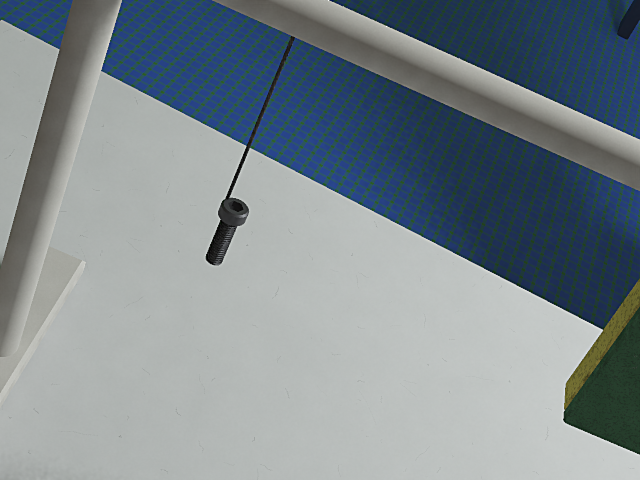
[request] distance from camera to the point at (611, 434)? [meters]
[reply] 0.52 m
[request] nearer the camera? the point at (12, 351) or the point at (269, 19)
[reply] the point at (269, 19)
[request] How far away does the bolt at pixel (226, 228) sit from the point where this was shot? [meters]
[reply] 0.52 m
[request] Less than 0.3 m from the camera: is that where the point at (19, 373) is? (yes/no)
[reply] no
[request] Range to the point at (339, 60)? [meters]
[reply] 2.55 m
